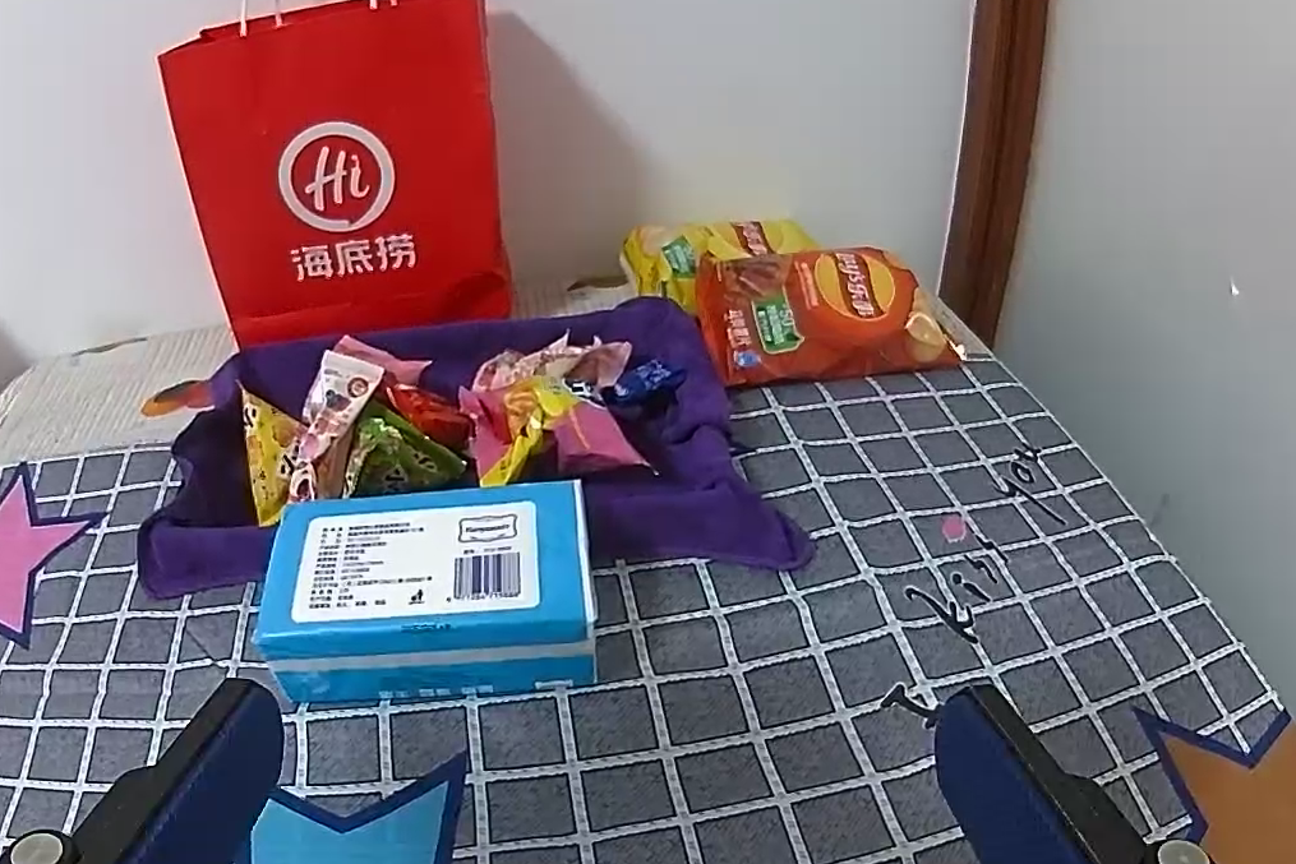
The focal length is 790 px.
How wide is the blue box, so I know how far to open the claw?
=> 0.099 m
Find the distance between the red paper bag near <336, 134> and the camera.
=> 0.482 m
How far back from the lens is the blue box?
=> 0.341 m
